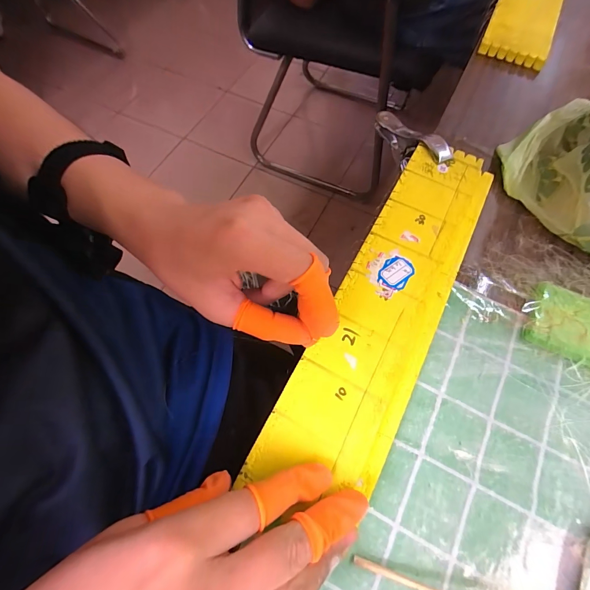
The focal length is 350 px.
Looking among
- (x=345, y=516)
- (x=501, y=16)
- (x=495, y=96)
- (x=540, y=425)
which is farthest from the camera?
(x=501, y=16)

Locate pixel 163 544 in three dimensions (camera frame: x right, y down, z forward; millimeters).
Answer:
(-55, 104, 145)

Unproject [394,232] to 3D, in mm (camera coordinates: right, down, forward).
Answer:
(85, -53, 295)

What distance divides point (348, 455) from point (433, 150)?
0.946 feet

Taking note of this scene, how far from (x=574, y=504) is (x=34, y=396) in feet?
1.197

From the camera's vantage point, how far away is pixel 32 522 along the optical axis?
211mm

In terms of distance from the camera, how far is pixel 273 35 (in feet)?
2.740

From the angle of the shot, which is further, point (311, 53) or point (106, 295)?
point (311, 53)

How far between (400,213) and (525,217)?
13.3 cm

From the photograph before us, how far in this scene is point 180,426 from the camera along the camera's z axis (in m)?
0.304

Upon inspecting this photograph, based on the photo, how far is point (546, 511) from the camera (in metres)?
0.230

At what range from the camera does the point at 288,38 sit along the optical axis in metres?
0.829

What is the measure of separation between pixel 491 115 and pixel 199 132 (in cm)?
122.1

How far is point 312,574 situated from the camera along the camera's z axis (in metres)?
0.173

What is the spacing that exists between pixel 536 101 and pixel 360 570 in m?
0.495

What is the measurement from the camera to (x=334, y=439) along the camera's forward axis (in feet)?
0.737

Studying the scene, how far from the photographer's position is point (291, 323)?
0.237 m

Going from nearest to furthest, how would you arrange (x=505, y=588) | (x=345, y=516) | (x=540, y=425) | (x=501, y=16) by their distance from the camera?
(x=345, y=516)
(x=505, y=588)
(x=540, y=425)
(x=501, y=16)

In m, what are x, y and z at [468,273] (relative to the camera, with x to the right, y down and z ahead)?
(0.153, -0.019, 0.307)

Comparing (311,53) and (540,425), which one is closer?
(540,425)

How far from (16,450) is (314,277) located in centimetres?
21.3

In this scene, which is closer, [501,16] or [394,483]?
[394,483]

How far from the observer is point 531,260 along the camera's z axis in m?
0.314
